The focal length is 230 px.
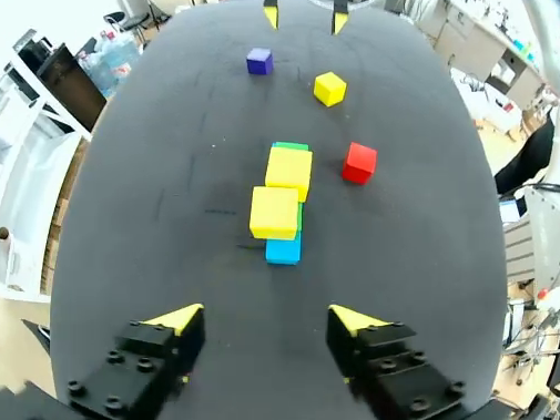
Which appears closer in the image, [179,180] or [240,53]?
[179,180]

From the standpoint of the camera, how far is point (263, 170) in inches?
10.43

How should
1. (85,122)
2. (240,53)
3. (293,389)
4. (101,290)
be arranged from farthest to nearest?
(85,122), (240,53), (101,290), (293,389)

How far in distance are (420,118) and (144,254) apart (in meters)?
0.430

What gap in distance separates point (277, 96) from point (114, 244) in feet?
0.963

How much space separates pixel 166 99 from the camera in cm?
31.1

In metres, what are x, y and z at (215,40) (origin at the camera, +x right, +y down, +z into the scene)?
(-0.122, -0.346, 0.368)

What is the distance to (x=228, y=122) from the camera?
0.950ft

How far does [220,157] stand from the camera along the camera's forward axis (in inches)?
10.68

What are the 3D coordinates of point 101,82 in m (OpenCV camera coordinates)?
(-1.403, -1.063, 1.255)

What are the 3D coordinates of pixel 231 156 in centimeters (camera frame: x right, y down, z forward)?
(-5.8, -6.4, 27.1)

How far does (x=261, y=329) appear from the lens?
0.208m

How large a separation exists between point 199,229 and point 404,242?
0.229 m

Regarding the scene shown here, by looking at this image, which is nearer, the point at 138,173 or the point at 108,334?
the point at 108,334

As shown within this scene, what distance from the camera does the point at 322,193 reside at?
25.6 centimetres

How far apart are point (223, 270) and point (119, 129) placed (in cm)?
28.8

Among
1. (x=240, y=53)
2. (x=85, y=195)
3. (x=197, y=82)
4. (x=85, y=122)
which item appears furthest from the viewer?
(x=85, y=122)

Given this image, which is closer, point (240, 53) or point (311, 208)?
point (311, 208)

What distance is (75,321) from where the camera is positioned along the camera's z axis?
19.5cm

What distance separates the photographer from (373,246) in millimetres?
235

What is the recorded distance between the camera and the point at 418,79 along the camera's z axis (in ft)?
1.097

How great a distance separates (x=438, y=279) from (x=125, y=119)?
19.80 inches

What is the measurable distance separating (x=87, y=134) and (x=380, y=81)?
1754 millimetres
